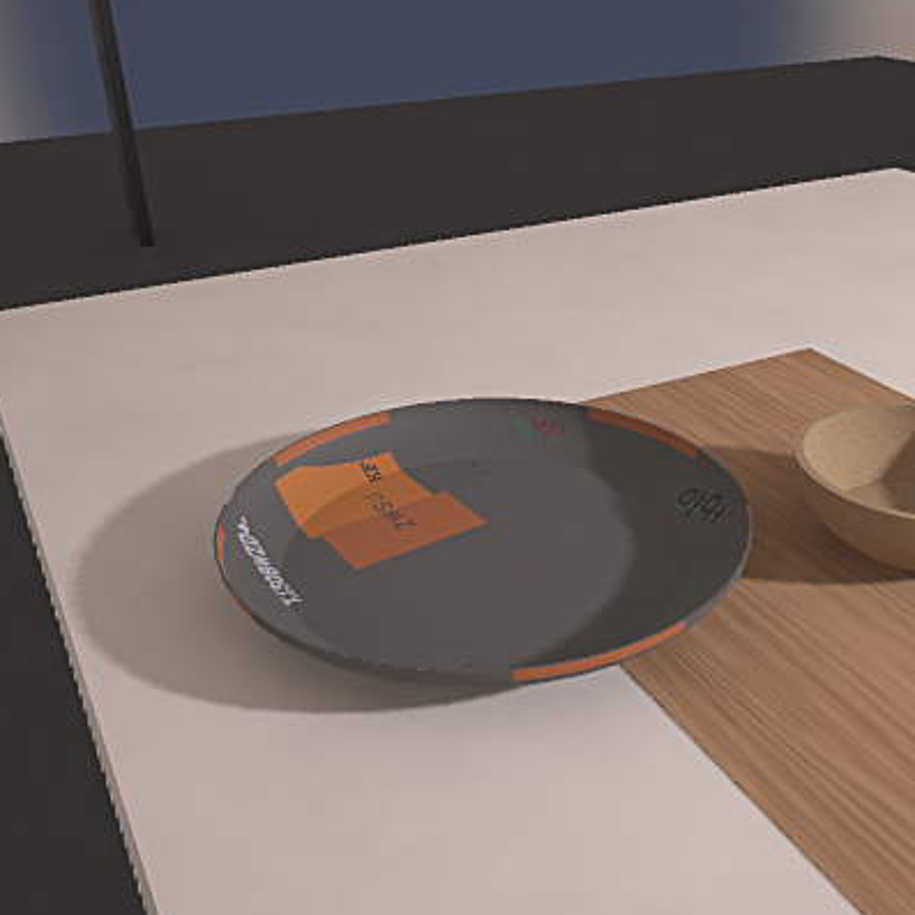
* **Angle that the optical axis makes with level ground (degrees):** 27°
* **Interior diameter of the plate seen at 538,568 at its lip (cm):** 17.7 centimetres
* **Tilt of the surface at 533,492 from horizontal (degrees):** 0°
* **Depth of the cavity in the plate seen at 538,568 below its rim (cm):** 1.8 centimetres
